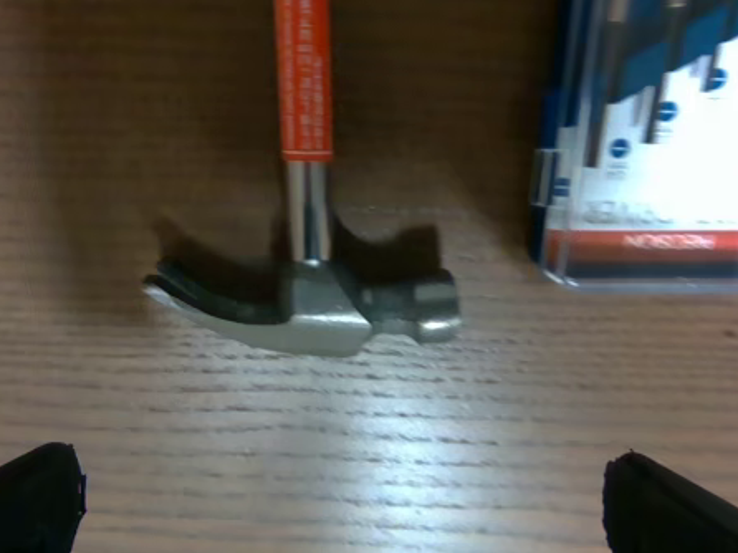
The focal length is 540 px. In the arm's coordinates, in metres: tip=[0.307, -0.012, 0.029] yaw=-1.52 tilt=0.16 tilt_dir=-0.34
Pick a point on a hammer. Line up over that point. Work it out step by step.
Hammer: at (330, 312)
Spot straight below the gripper: (333, 373)
Offset right in the image ≈ -0.002 m
Offset up in the image ≈ 0.022 m
Image right, in the arm's axes = (cos(yaw), sin(yaw)) = (cos(-1.52), sin(-1.52)) = (0.051, -0.999)
Image up, in the arm's axes = (-sin(yaw), cos(yaw)) = (0.999, 0.051)
Move = offset right · image right + offset up · image up = -0.002 · (0.051, -0.999) + 0.022 · (0.999, 0.051) = (0.022, 0.003) m
Target = tip + move = (0.307, -0.012) + (0.022, 0.003) = (0.329, -0.009) m
Length of the move = √(0.022² + 0.003²) = 0.022 m
Lined up before the move (within 0.02 m)? 0.022 ≥ 0.02, so no
